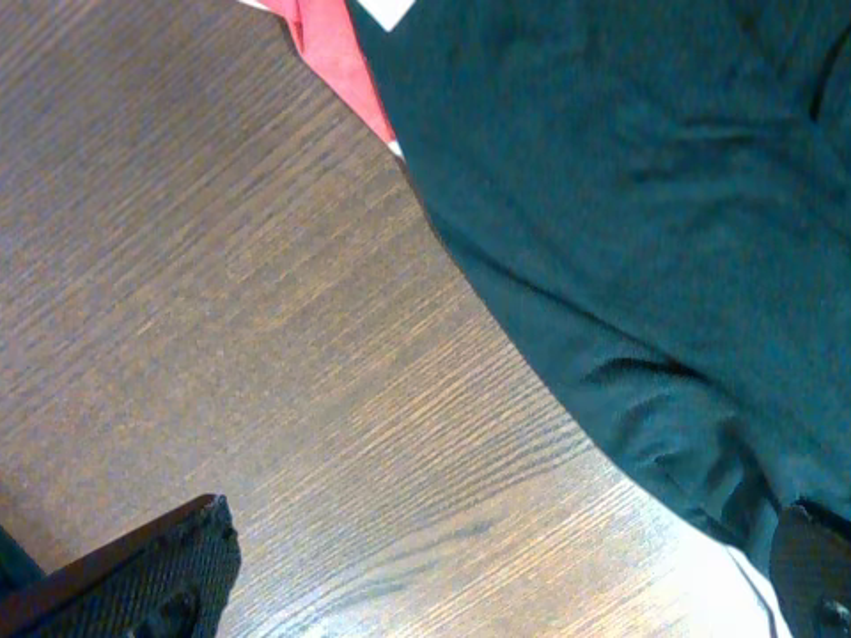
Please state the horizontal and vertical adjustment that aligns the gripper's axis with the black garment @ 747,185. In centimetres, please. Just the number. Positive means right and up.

(10, 2)

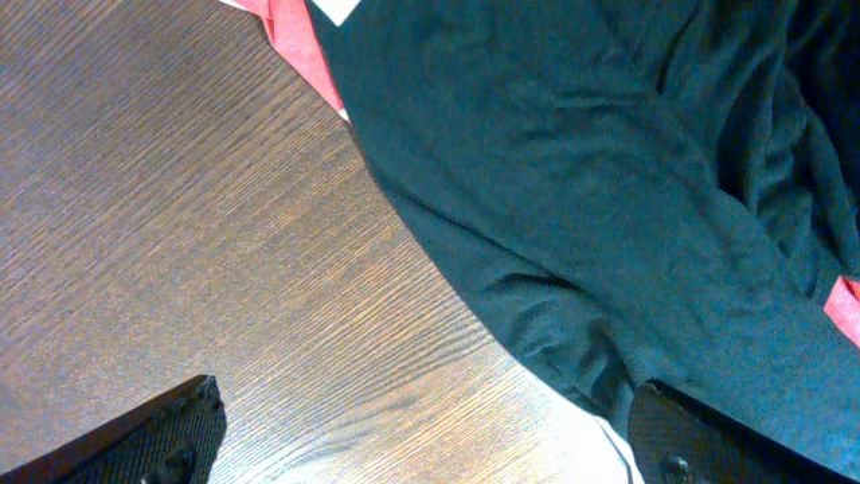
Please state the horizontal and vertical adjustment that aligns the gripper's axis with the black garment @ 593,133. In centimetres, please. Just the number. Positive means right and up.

(9, 2)

